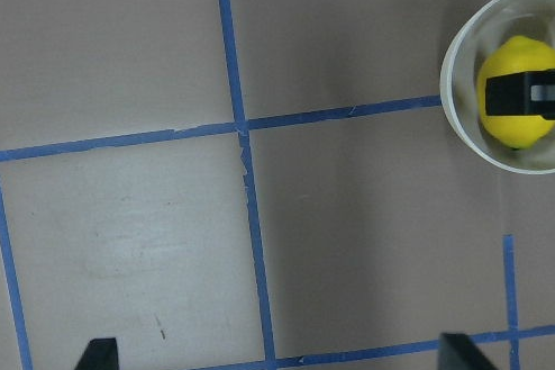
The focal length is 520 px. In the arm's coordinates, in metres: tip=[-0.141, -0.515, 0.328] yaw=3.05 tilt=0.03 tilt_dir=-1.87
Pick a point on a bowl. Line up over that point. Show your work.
Bowl: at (547, 11)
Where the gripper would land: (248, 189)
Offset right in the picture ≈ 0.259 m
Offset up in the picture ≈ 0.153 m
Picture right, in the arm's axes = (cos(yaw), sin(yaw)) = (cos(3.05), sin(3.05)) = (-0.996, 0.091)
Picture up, in the arm's axes = (-sin(yaw), cos(yaw)) = (-0.091, -0.996)
Move = offset right * picture right + offset up * picture up = 0.259 * (-0.996, 0.091) + 0.153 * (-0.091, -0.996) = (-0.272, -0.129) m
Target = tip + move = (-0.141, -0.515) + (-0.272, -0.129) = (-0.413, -0.644) m
Length of the move = sqrt((-0.272)^2 + (-0.129)^2) = 0.301 m
Lined up to begin with (within 0.02 m)? 0.301 >= 0.02, so no
